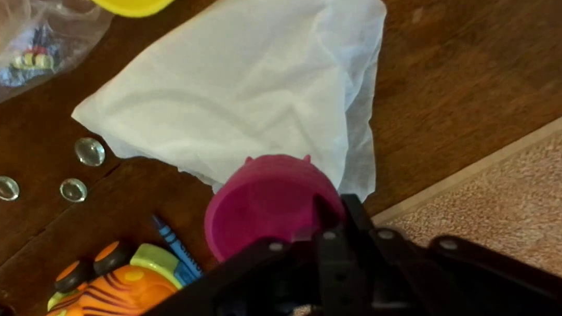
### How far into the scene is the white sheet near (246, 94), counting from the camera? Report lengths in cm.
22.1

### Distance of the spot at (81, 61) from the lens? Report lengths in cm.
23.5

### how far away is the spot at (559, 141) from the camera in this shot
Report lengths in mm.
221

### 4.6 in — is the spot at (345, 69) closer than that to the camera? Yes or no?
No

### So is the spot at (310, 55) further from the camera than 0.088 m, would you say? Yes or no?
Yes

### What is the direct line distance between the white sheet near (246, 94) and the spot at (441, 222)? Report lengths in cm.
15.1

